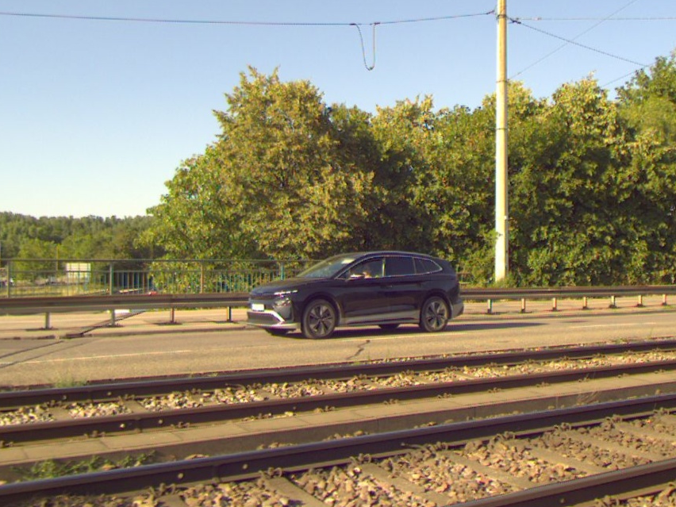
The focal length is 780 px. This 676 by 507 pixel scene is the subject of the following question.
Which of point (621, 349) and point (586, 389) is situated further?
point (621, 349)

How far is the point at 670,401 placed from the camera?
7.18 metres

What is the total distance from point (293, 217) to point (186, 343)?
1394 centimetres

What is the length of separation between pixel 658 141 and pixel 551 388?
1099 inches

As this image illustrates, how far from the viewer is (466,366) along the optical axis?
9.15 m

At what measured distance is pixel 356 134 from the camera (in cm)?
2846

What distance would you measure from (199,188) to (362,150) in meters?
6.65

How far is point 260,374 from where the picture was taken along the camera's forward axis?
328 inches

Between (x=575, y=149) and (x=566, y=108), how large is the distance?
3.03 m

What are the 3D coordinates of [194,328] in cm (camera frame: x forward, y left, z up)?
(1464, 268, -136)

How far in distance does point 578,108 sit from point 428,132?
6.82 meters

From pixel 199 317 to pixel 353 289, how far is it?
3.76 meters

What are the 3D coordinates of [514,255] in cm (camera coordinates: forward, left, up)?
(2928, -661, -4)

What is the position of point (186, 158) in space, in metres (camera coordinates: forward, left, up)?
(28.63, 5.54, 3.36)

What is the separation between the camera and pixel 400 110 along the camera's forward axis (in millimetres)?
36850

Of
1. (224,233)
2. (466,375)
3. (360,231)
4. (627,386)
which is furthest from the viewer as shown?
(360,231)

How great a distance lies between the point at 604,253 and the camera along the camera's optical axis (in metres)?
30.7

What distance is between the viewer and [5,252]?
18.6 metres

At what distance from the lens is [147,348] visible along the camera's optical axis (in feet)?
37.6

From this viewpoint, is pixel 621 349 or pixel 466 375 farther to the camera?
pixel 621 349

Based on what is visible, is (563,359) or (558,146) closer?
(563,359)

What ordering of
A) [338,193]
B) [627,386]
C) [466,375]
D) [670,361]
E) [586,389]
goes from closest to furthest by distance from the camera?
[627,386] < [586,389] < [466,375] < [670,361] < [338,193]

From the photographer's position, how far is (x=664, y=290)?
1121 inches
